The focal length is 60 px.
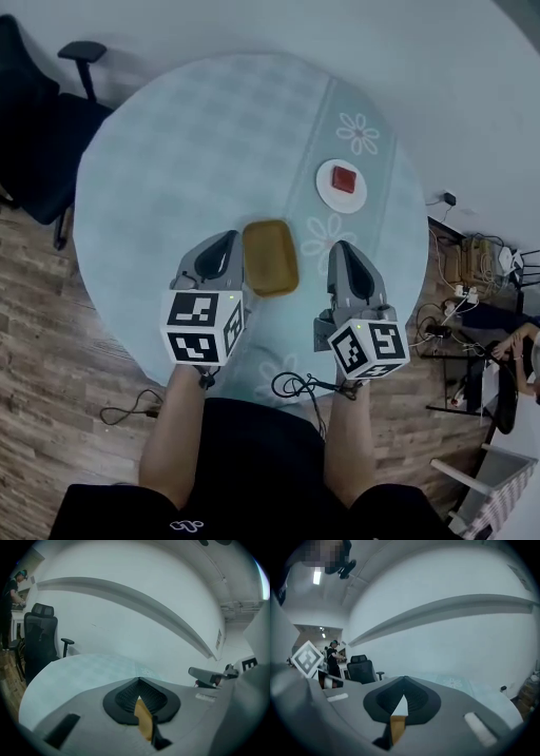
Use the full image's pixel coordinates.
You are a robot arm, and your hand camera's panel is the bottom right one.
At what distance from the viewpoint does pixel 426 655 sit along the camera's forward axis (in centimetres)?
72.5

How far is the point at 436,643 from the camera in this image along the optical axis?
66.7 centimetres

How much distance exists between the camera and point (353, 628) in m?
1.579

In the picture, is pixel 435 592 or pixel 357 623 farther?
pixel 357 623

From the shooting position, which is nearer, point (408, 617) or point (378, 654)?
point (408, 617)

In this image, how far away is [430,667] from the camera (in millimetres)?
696

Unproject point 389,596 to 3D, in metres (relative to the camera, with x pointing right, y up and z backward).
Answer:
(-0.248, 0.771, -0.818)

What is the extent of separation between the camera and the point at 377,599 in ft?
3.188

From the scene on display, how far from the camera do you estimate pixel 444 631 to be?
0.620 metres

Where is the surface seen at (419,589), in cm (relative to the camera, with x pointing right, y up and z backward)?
(16.5, 66.9, -58.1)

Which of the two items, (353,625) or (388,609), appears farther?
(353,625)

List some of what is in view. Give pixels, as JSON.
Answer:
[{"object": "yellow strip", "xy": [397, 727]}]

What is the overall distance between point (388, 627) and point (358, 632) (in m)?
0.935

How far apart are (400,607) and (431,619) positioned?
1.336 feet

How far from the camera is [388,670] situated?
1044mm

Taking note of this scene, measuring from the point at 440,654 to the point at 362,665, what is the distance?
136.3 centimetres

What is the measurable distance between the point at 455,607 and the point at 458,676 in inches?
28.42

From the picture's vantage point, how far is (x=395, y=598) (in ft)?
2.490
